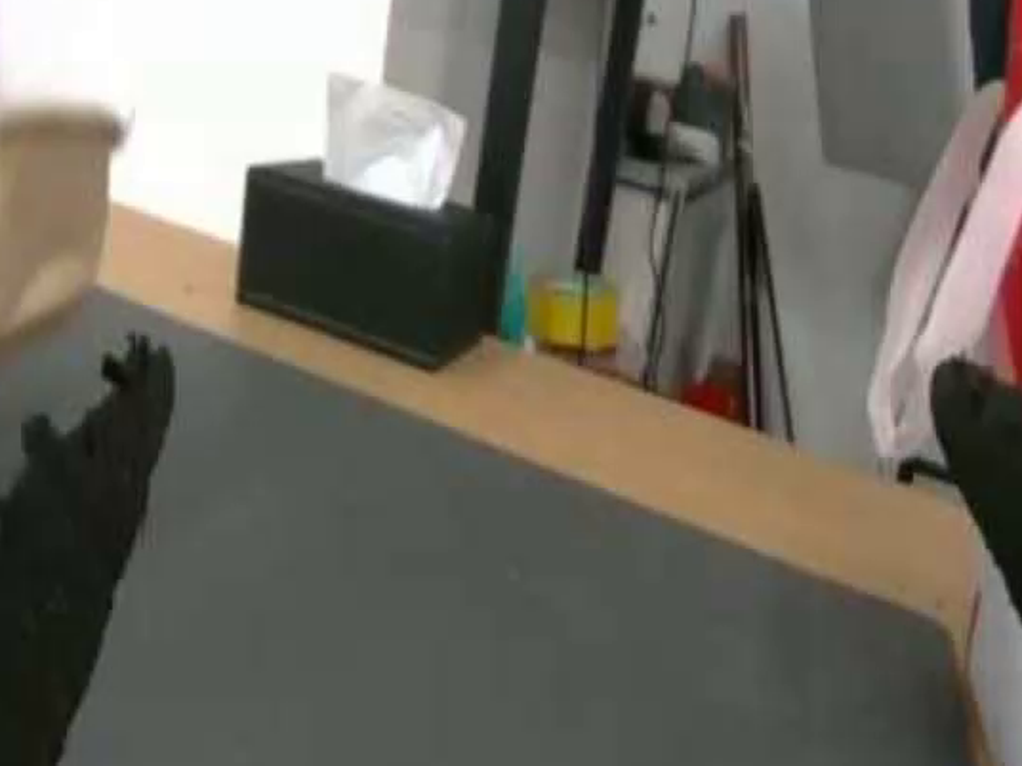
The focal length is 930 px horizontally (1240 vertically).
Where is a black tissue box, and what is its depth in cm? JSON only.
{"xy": [380, 273], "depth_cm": 79.6}
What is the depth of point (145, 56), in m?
1.059
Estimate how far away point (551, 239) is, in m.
1.521
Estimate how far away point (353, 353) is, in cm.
79.8
